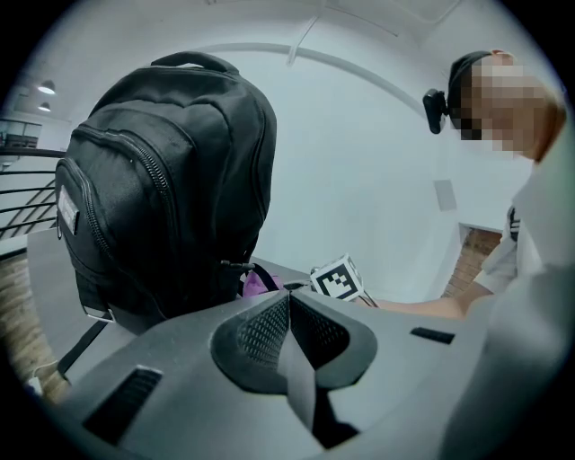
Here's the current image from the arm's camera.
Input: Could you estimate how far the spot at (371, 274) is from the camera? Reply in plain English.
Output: It's roughly 29.2 inches from the lens.
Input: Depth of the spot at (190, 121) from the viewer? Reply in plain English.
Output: 2.7 inches.
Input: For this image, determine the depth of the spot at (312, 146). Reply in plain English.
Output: Roughly 26.0 inches.
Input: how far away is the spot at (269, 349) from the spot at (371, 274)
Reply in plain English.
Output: 34.6 inches or so.
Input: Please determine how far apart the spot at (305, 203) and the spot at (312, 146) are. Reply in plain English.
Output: Close to 12.2 inches.
